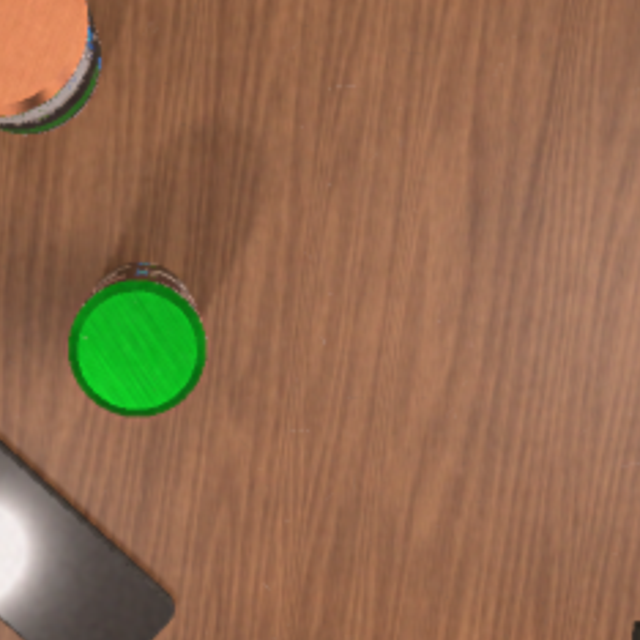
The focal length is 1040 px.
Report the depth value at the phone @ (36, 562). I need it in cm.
51cm.
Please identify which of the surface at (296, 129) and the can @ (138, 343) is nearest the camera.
The can @ (138, 343).
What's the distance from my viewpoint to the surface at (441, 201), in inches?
21in.
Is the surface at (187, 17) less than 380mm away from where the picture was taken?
No.
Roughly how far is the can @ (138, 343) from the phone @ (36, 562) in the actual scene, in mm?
188mm.
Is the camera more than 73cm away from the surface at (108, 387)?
No.
